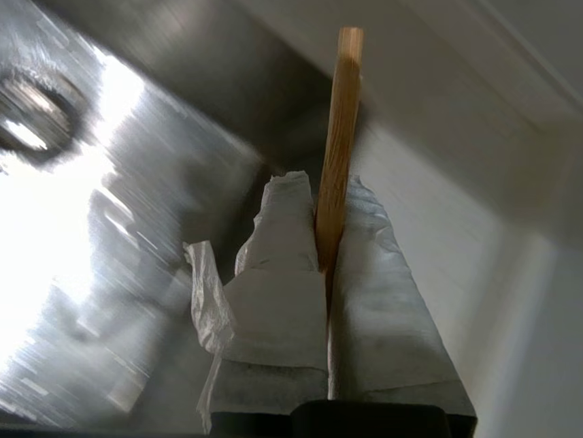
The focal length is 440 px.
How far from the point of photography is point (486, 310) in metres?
0.386

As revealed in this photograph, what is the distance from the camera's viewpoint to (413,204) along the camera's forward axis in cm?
36.6

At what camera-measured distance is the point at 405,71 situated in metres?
0.371

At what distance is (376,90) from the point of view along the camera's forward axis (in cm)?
35.9

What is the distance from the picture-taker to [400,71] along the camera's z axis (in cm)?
36.9
